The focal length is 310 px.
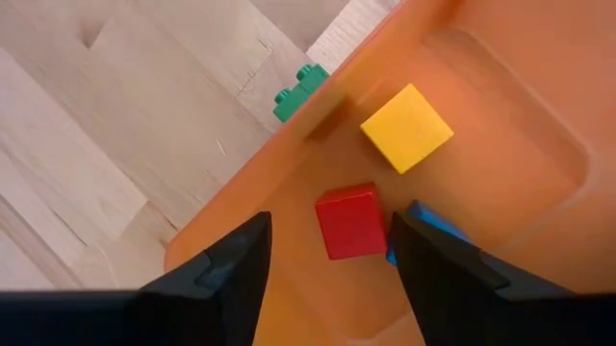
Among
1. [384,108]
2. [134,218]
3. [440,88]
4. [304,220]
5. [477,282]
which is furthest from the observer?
[134,218]

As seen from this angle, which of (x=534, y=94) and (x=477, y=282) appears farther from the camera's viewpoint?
(x=534, y=94)

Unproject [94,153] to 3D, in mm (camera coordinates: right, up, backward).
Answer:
(-149, 14, -219)

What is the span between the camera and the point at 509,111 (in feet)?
0.521

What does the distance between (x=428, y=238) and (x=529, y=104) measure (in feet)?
0.391

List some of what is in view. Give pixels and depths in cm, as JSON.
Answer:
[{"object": "red cube", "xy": [350, 220], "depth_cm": 15.0}, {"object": "orange bin", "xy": [500, 114], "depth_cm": 16.0}]

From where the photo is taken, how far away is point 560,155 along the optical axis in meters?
0.156

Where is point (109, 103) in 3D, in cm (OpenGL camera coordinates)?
(-13.4, 4.7, -21.0)

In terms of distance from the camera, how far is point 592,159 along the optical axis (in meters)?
0.154

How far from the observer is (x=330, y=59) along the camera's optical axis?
0.573 feet

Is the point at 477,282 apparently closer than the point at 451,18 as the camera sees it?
Yes

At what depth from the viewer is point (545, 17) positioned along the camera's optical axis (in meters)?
0.150

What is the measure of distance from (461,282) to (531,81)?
134 millimetres

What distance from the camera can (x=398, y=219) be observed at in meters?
0.111

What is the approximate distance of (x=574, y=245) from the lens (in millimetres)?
160

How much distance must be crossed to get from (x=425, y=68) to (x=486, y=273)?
0.129 m

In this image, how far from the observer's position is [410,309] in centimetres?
18.4

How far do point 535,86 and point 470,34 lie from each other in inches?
1.65
